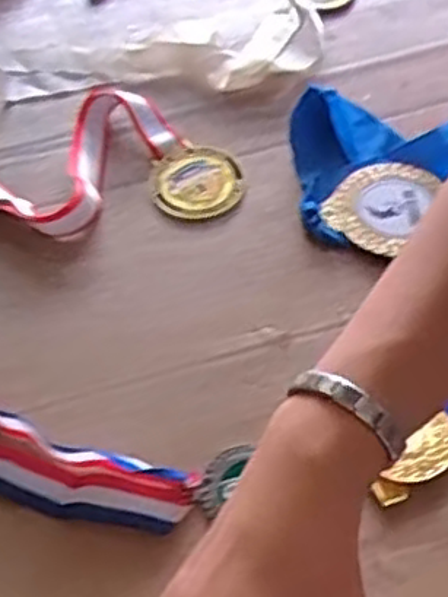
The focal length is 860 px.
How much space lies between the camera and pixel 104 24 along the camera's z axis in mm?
647

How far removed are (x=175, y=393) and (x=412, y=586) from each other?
0.496ft

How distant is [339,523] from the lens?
1.010 feet

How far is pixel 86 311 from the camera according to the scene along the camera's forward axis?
48.8 cm

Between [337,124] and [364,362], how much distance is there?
10.52 inches

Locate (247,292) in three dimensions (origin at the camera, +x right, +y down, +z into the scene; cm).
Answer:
(1.3, -0.3, 49.2)

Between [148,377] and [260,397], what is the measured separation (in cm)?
6.1

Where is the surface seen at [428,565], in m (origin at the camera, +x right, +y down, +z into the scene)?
(0.094, 0.124, 0.393)

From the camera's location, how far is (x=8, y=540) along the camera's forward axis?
401mm

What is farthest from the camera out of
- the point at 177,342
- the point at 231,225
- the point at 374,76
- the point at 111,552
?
the point at 374,76

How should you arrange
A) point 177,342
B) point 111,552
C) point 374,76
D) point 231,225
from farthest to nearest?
point 374,76 → point 231,225 → point 177,342 → point 111,552

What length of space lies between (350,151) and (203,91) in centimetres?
11.2

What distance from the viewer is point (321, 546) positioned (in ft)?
0.996

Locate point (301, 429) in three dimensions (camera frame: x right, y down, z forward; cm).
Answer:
(2.9, 4.9, 32.1)

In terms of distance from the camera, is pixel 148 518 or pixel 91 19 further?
pixel 91 19

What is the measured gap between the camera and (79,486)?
0.415 meters

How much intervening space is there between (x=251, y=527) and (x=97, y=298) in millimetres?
219

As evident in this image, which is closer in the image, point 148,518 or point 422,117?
point 148,518

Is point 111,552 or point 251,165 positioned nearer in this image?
point 111,552

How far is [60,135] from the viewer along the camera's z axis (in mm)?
575

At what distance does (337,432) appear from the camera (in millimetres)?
313

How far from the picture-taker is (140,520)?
0.405 m

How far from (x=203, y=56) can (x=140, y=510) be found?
0.323 meters
